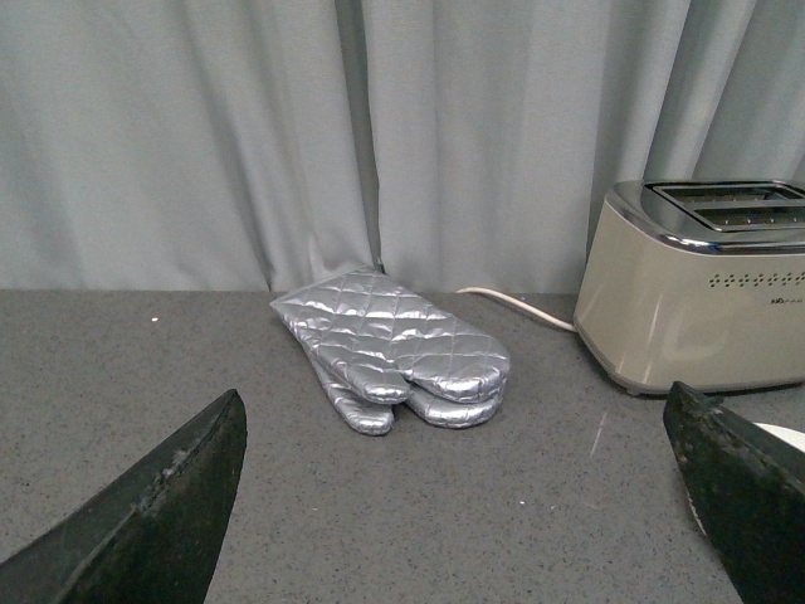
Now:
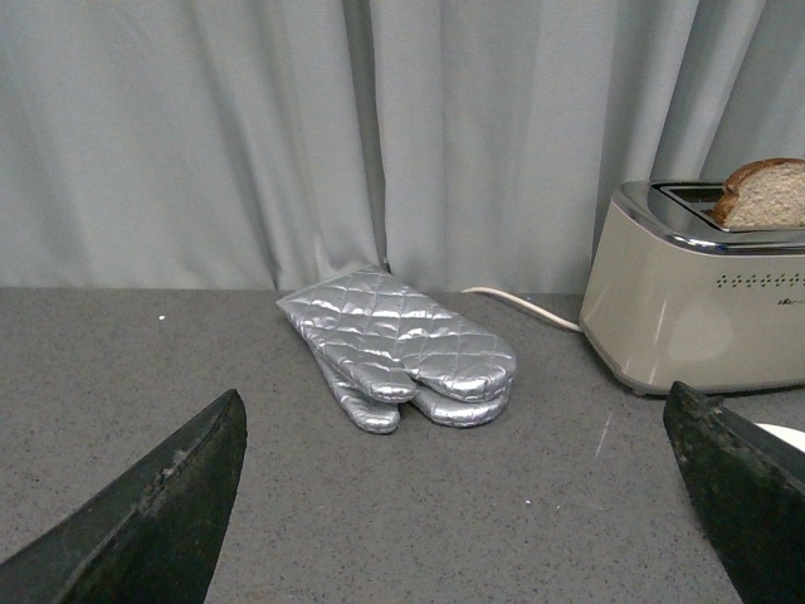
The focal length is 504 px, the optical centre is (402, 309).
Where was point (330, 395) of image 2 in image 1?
[323, 397]
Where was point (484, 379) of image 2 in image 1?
[478, 380]
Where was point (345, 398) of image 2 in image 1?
[339, 399]
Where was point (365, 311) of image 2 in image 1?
[359, 312]
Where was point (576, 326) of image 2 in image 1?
[571, 326]
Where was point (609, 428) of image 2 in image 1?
[603, 428]
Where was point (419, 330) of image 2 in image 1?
[413, 331]
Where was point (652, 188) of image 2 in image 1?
[645, 187]
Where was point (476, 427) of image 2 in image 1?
[470, 428]
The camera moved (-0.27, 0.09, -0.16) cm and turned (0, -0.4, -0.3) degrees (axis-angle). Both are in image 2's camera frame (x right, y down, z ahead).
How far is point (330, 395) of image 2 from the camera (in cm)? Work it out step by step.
Same point in image 1: (323, 397)
Lens distortion: small
Corrected for the turn = (323, 397) rotated by (0, 0.4, 0.3) degrees = (326, 397)
Parallax in x = 326 - 330 = -4 px, too small to triangulate
Depth ~ 50.7 cm
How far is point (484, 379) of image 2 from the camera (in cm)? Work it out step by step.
Same point in image 1: (478, 380)
Lens distortion: small
Corrected for the turn = (478, 380) rotated by (0, 0.4, 0.3) degrees = (481, 380)
Parallax in x = 481 - 484 = -3 px, too small to triangulate
Depth ~ 46.2 cm
